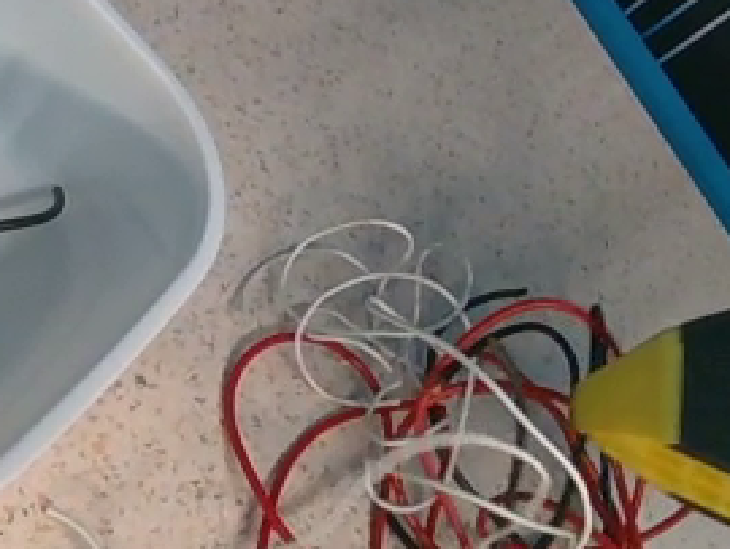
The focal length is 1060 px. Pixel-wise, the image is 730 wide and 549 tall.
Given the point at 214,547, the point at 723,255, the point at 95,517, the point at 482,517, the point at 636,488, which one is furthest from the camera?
the point at 723,255

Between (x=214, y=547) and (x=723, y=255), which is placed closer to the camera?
(x=214, y=547)

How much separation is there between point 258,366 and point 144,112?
0.321 ft

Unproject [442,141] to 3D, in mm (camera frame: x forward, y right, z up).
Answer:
(470, 33, 58)

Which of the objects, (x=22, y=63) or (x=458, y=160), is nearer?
(x=22, y=63)

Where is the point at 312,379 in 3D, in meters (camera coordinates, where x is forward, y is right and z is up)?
(0.357, -0.018, -0.035)

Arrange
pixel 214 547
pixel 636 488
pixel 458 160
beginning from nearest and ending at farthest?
pixel 214 547 → pixel 636 488 → pixel 458 160

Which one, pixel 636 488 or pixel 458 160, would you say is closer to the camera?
pixel 636 488

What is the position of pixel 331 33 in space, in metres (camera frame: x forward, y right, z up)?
(0.454, -0.015, 0.104)

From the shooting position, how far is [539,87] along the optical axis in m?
0.545

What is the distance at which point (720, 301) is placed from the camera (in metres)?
0.561

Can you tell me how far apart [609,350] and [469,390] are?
0.330 ft

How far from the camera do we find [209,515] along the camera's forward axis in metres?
0.308

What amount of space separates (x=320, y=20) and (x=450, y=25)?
8.9cm

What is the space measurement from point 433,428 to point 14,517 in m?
0.159

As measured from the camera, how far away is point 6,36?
0.969 ft

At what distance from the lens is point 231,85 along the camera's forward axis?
399 millimetres

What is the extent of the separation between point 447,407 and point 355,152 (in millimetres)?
110

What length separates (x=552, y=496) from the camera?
0.404 metres

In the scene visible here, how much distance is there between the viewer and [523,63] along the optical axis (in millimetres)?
547

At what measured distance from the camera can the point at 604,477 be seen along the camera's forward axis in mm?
408

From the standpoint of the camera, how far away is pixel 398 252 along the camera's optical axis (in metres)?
0.417

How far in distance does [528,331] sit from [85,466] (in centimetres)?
21.6
